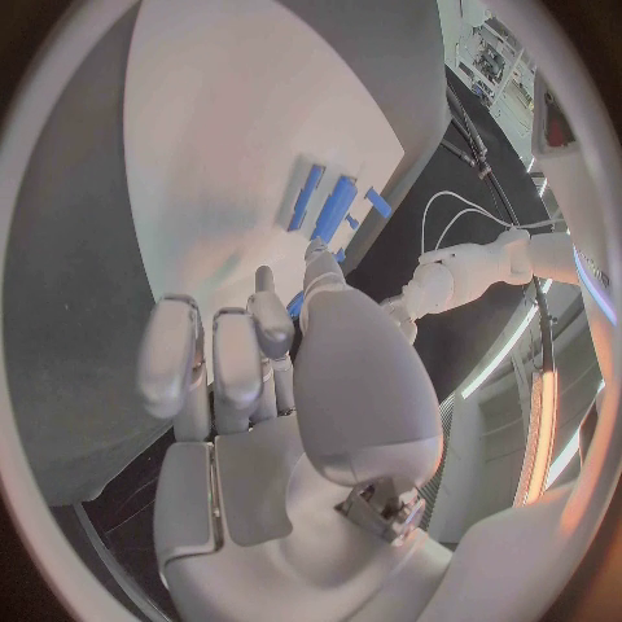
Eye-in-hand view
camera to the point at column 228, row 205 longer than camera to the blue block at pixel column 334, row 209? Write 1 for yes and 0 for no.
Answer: 0
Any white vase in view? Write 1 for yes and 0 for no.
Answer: 0
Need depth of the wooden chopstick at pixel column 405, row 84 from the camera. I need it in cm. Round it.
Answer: There isn't a wooden chopstick in this view.
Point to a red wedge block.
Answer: I don't see a red wedge block.
